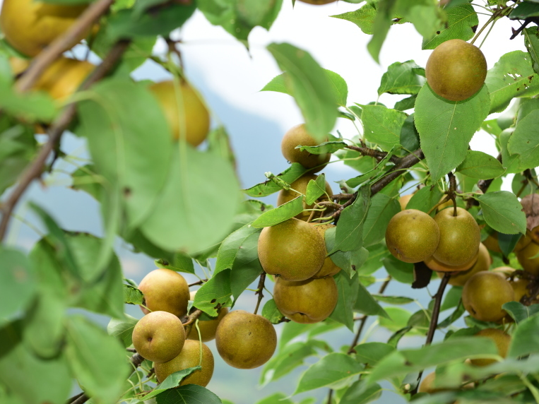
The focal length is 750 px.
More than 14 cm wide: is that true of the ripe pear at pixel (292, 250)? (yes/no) no
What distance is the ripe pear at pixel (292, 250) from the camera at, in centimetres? approximately 79.4 cm
